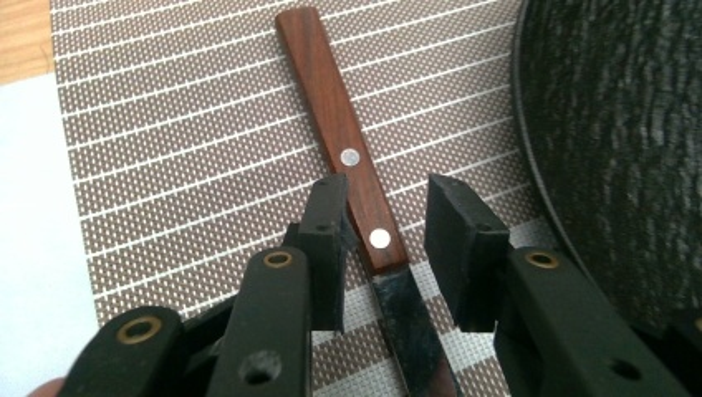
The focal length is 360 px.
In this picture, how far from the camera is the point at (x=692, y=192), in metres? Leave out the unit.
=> 0.116
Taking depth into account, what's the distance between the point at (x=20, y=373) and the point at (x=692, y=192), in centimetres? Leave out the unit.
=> 21.1
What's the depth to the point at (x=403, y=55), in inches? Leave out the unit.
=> 5.4
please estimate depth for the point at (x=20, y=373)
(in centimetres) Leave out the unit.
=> 10.1
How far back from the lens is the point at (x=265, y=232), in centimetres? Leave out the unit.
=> 11.5
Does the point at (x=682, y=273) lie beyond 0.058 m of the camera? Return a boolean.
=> True
